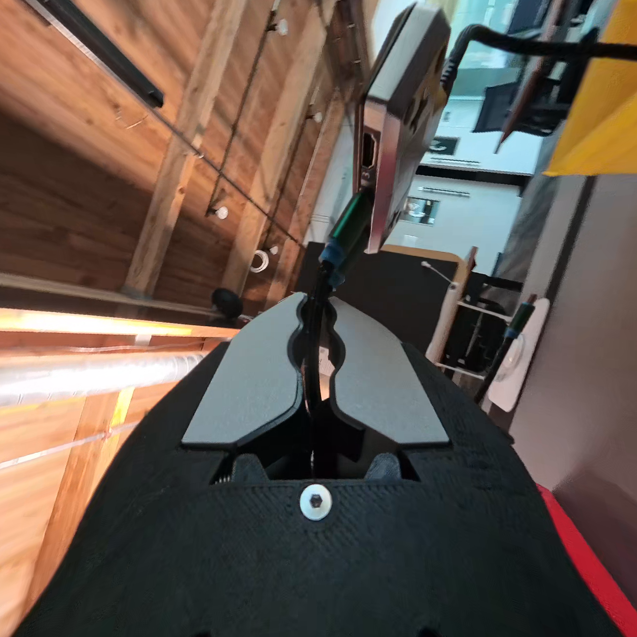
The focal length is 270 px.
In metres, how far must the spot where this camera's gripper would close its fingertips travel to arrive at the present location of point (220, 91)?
3.69

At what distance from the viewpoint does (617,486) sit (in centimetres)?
24.1

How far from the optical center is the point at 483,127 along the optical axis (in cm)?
253.0

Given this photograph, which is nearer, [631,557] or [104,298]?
[631,557]

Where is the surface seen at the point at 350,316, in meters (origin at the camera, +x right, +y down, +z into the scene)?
(0.013, -0.001, 0.108)

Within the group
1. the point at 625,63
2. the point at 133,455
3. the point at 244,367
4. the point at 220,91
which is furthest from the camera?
the point at 220,91

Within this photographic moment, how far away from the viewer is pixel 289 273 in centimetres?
474.9

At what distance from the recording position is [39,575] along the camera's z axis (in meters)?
2.44

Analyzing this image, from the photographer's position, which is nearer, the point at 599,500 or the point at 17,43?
the point at 599,500

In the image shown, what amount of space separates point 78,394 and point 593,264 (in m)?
2.31

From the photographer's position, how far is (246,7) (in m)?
2.76

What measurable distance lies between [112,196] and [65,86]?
2.243 ft

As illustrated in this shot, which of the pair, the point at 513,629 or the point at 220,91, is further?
the point at 220,91

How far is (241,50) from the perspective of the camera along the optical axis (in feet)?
9.39

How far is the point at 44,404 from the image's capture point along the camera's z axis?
215.3cm

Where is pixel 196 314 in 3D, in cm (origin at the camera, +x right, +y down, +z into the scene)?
(-119.3, -4.1, 262.3)

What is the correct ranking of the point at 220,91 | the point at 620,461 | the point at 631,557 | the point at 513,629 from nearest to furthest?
the point at 513,629, the point at 631,557, the point at 620,461, the point at 220,91

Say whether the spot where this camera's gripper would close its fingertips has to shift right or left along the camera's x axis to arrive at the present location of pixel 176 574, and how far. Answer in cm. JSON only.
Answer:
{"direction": "left", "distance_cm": 2.1}

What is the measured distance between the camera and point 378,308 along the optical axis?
0.66 metres

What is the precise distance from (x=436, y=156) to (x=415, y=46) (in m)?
5.59

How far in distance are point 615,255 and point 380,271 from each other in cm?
39.7

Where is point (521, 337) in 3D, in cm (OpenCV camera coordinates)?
(40.7, 3.9, 53.7)

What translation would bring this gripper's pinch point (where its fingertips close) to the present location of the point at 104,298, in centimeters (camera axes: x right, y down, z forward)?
(-153.3, -13.4, 177.1)

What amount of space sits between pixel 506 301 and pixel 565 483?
370.6cm

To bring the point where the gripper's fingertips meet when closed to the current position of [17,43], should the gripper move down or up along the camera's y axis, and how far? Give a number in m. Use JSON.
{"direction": "up", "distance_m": 1.570}

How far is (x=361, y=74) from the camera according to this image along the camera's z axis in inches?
182.46

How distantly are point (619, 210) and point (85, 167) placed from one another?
9.334ft
